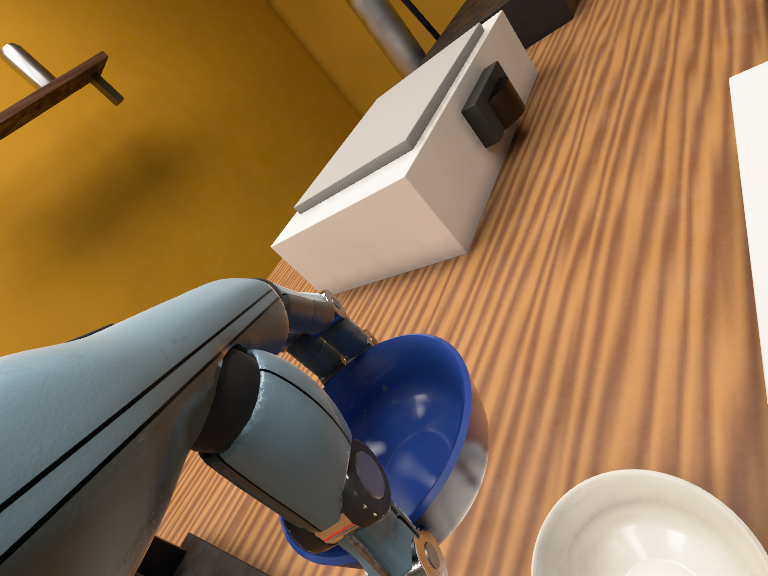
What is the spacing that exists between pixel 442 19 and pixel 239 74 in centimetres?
130.0

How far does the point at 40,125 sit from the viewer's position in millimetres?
2010

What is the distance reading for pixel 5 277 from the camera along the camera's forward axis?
1.822 meters

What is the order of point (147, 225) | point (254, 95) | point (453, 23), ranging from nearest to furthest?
point (453, 23) < point (147, 225) < point (254, 95)

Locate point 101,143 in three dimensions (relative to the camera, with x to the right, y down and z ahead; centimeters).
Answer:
(-137.4, -70.3, 216.7)

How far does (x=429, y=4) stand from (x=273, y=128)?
121.6 cm

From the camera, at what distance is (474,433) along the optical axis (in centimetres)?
15.6

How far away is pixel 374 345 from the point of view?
22.8 centimetres

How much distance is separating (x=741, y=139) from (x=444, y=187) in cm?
37.4

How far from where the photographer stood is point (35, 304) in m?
1.871

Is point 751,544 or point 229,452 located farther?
point 751,544

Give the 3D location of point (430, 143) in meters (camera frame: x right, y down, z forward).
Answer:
(0.071, -0.220, 0.680)

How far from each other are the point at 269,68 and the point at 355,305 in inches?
105.86

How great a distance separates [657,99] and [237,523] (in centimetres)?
83.4

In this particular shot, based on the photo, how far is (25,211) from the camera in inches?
75.20

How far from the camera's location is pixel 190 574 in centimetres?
56.6

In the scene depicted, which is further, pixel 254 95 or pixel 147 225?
pixel 254 95

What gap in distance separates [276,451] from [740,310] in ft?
1.305

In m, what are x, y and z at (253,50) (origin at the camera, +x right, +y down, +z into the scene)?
(-0.849, -1.544, 2.897)

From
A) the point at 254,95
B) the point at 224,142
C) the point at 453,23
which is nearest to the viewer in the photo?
the point at 453,23

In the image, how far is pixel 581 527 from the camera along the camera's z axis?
297 millimetres

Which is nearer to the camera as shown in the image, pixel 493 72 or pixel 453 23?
pixel 493 72

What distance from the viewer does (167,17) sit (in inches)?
99.71
